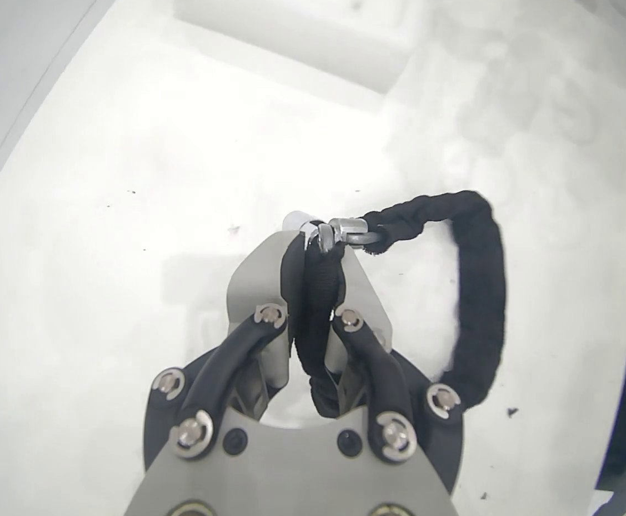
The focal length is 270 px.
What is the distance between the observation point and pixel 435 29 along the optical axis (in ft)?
0.853

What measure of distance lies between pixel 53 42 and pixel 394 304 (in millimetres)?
1325

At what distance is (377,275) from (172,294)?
0.520 ft

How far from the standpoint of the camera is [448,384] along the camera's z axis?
21.5 cm

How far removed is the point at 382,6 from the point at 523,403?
1.159ft

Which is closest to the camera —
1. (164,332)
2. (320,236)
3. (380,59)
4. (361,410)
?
(361,410)

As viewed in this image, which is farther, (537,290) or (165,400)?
(537,290)

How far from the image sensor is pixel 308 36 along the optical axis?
20.4 centimetres

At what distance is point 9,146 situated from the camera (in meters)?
0.693

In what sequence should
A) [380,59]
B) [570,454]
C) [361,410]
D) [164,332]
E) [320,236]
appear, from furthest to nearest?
[570,454] > [380,59] > [164,332] > [320,236] > [361,410]

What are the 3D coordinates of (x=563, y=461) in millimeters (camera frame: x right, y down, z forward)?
(231, 186, 232)

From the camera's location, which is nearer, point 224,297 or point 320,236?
point 320,236

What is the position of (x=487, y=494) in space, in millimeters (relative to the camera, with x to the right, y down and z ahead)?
(147, 197, 214)

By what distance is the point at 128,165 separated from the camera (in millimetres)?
189

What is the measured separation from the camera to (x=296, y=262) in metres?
0.108

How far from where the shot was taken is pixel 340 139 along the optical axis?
0.743 feet

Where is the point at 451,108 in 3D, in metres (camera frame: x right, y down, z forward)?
(0.132, -0.142, 0.252)

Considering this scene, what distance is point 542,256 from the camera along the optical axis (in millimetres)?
252

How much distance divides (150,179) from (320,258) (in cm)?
16.1

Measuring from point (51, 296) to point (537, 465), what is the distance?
420 millimetres

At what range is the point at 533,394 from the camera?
233 mm

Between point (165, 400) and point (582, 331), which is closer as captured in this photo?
point (165, 400)

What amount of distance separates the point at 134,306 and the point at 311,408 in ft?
0.489
